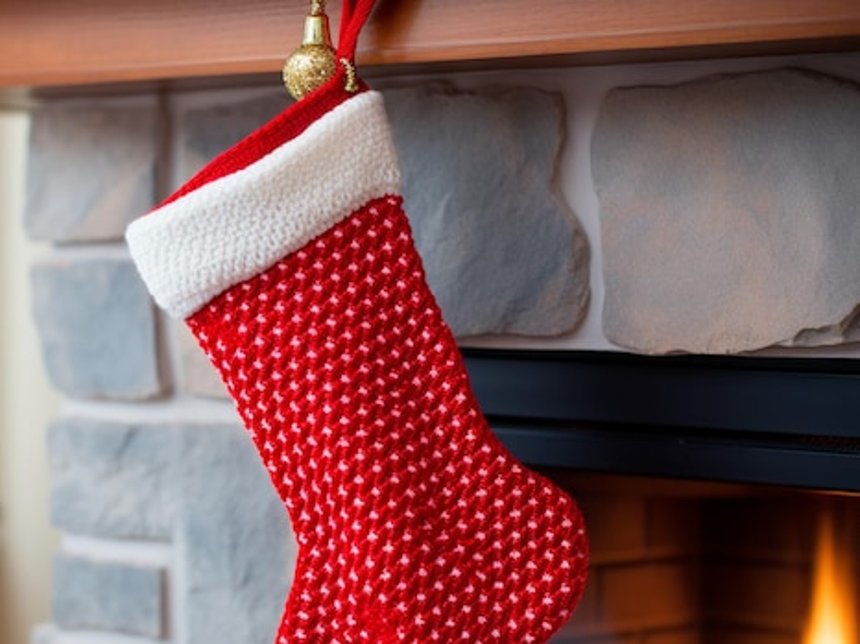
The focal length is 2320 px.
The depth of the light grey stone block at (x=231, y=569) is 1.8 m.
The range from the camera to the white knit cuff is 1.5 m.
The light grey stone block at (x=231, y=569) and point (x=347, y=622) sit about 0.3 m from each other.
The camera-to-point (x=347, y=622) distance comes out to 1.5 m.
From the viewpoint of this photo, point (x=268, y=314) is 1.5 m away.
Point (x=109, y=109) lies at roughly 1.8 m from the camera.
